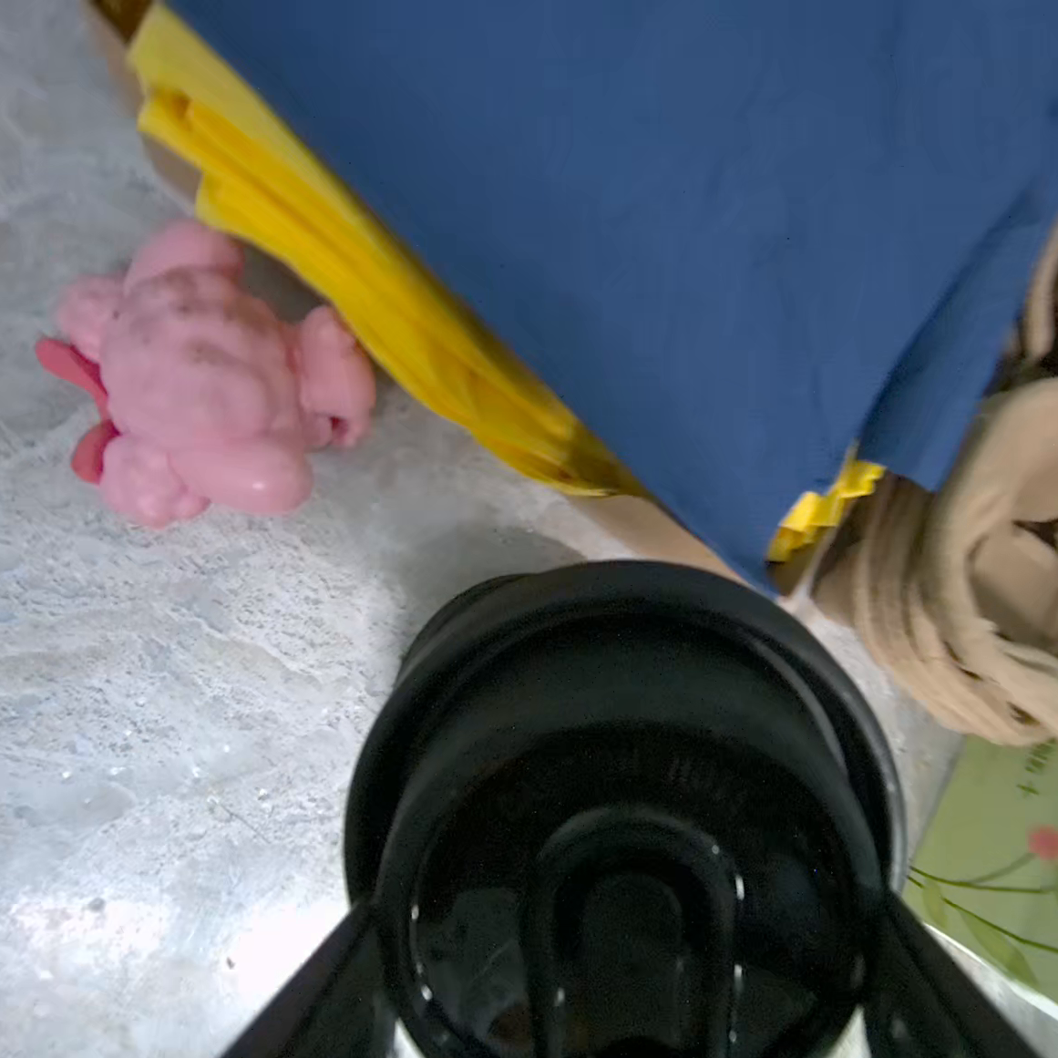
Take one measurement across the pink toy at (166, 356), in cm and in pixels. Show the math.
Real size ≈ 7.1 cm
Opposite edges: (84, 278), (310, 491)
Size in the image = √((310 - 84)² + (491 - 278)²) = 311 px
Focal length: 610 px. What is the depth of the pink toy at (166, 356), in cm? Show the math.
Depth = focal length · real size / size in the image = 610 · 7.1 / 311 = 13.9 cm
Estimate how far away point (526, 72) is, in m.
0.152
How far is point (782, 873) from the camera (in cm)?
7.8
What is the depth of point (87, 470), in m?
0.139
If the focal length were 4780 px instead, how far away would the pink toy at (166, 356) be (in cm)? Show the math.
Depth = focal length · real size / size in the image = 4780 · 7.1 / 311 = 109.1 cm
